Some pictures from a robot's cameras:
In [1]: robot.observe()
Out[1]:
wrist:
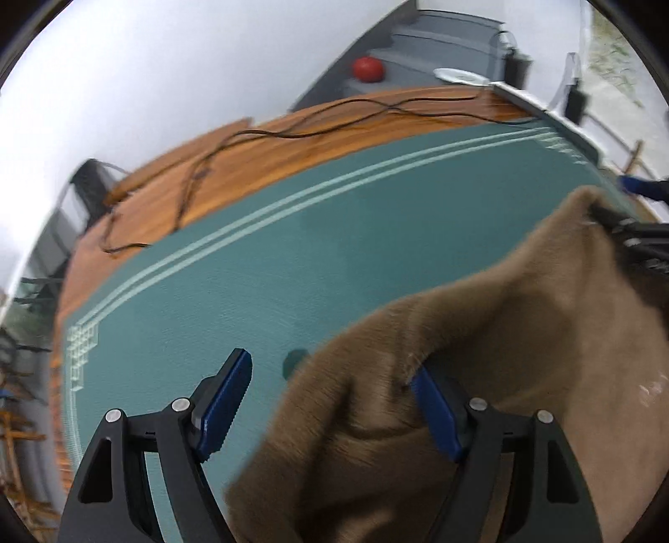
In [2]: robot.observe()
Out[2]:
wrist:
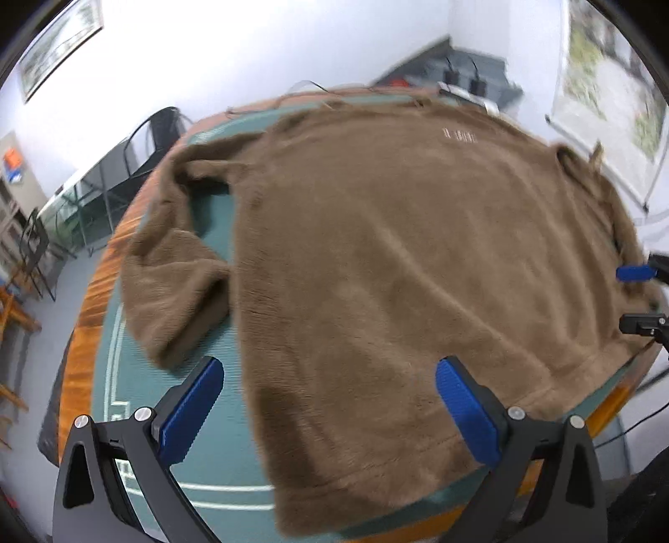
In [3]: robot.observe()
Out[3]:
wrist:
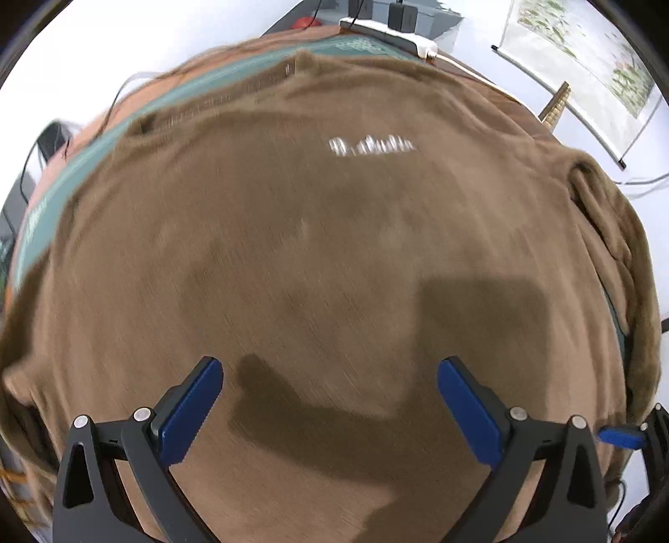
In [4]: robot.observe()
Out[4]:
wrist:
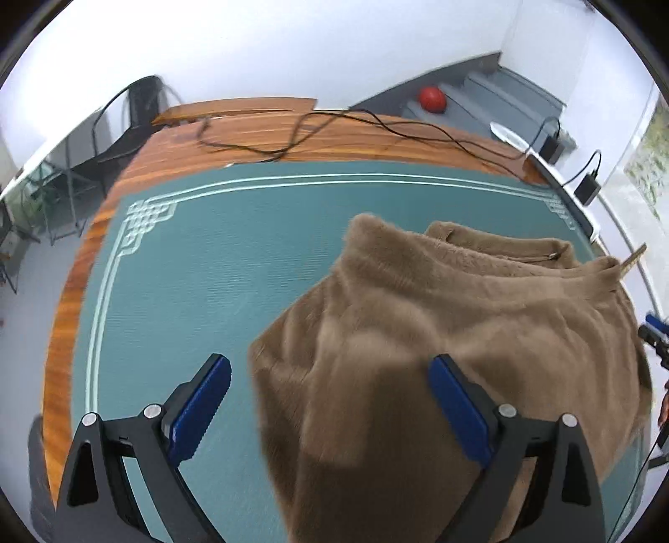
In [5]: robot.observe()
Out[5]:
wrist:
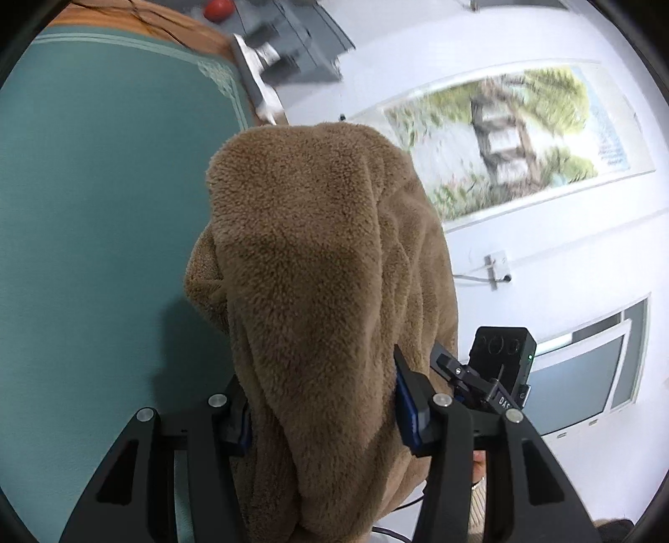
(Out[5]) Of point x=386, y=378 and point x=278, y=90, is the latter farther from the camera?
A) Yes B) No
A
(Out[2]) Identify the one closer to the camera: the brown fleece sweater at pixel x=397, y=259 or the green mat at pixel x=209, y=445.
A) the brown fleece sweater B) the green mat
B
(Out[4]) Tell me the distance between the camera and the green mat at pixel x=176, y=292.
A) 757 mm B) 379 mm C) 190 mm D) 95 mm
C
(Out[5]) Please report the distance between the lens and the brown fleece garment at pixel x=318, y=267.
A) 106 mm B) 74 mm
B
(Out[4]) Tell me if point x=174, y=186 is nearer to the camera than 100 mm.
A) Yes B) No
B
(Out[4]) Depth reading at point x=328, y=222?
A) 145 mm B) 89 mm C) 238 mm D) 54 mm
C
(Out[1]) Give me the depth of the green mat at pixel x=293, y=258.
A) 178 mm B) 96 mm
A
